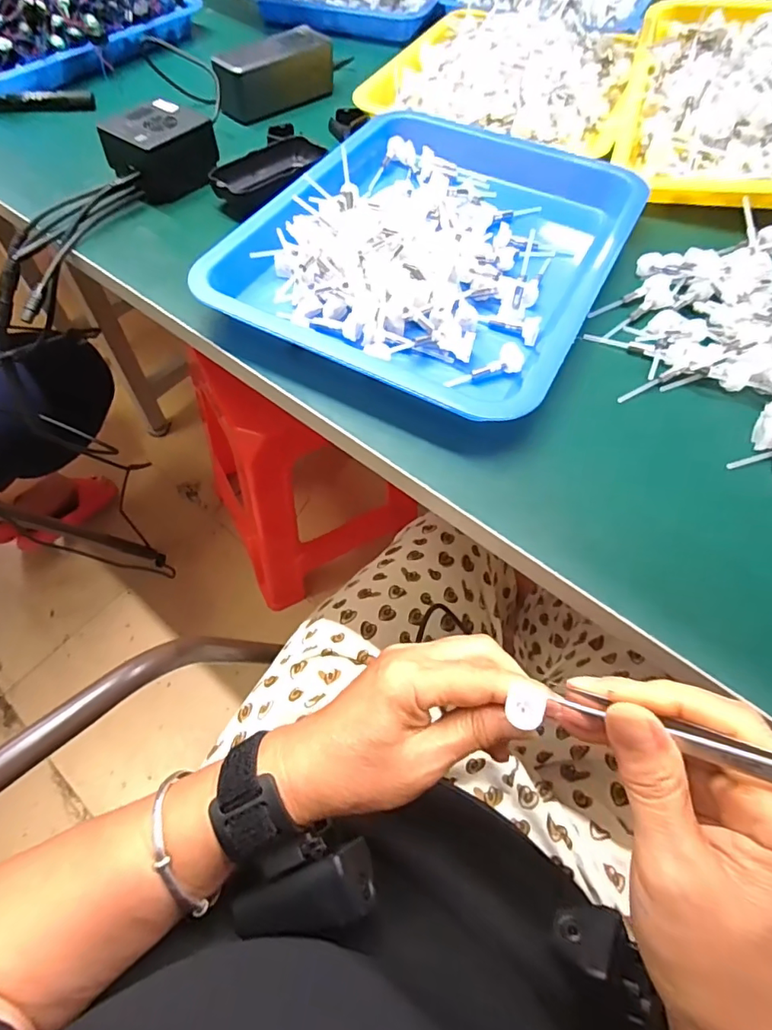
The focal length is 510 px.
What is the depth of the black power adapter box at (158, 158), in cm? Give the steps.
Opposite edges: (109, 165), (213, 122)
Actual size ≈ 10.3 cm
Apparent size = √((213 - 109)² + (165 - 122)²) = 113 px
Depth = focal length · actual size / apparent size = 510 · 10.3 / 113 = 46.5 cm
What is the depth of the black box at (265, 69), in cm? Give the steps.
Opposite edges: (219, 94), (333, 52)
Actual size ≈ 13.5 cm
Apparent size = √((333 - 219)² + (94 - 52)²) = 121 px
Depth = focal length · actual size / apparent size = 510 · 13.5 / 121 = 56.9 cm
